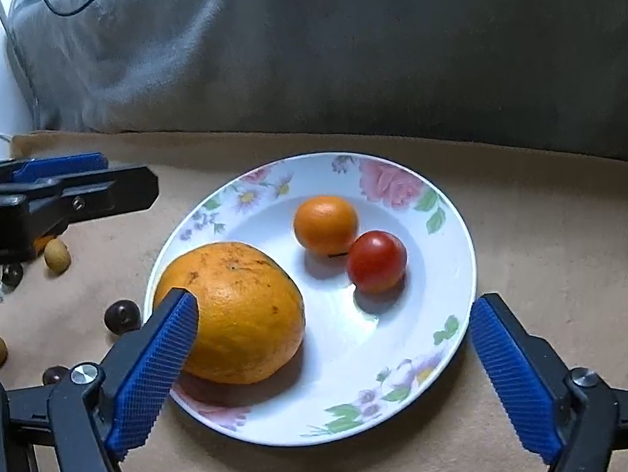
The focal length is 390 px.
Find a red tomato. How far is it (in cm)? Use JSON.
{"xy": [377, 261], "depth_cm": 19.0}
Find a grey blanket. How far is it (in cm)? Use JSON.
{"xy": [423, 14], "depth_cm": 20.7}
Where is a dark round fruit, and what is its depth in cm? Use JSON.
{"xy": [122, 317], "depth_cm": 20.5}
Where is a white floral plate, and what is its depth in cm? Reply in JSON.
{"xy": [423, 285], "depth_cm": 18.9}
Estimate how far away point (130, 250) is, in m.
0.269
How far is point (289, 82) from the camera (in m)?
0.261
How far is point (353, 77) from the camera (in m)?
0.248
